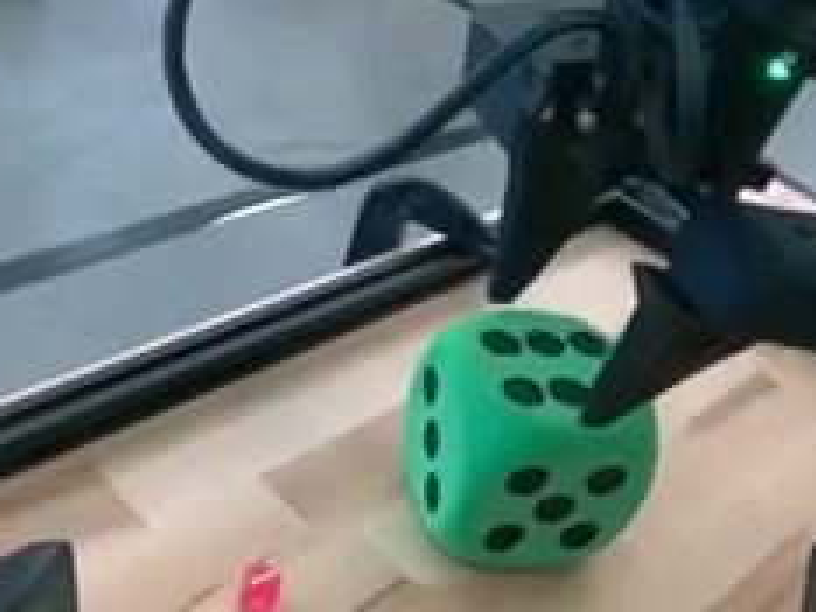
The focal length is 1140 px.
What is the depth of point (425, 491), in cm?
46.7
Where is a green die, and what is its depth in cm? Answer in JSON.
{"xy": [527, 480], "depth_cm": 43.0}
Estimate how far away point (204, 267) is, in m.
2.08
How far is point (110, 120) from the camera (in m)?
2.44
